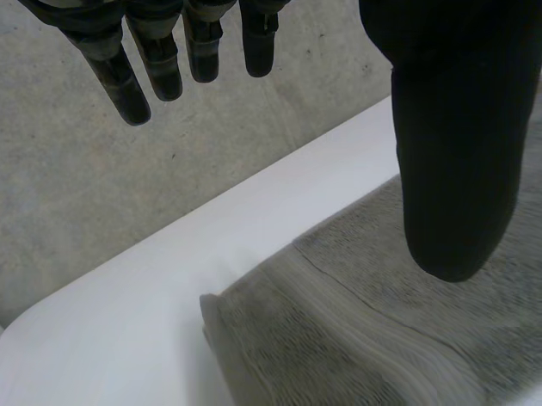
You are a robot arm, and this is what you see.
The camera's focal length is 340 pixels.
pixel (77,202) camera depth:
526 millimeters
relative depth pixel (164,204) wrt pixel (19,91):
114 millimeters
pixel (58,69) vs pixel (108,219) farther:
pixel (108,219)
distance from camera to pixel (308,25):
611 millimeters
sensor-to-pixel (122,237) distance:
565 millimeters
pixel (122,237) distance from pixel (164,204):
88 millimeters
